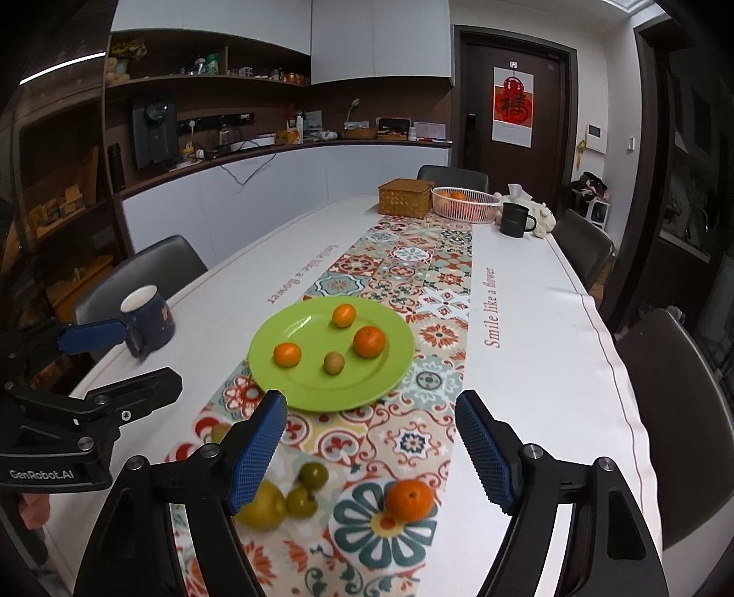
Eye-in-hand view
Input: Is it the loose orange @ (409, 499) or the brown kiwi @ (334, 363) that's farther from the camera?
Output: the brown kiwi
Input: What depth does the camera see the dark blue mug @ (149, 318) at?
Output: 34.3 centimeters
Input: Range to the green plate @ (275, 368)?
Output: 33.8 centimeters
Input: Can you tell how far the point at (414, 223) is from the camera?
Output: 83.0 centimeters
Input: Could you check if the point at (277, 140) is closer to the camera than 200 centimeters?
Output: yep
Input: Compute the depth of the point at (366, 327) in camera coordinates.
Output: 36.0 centimeters
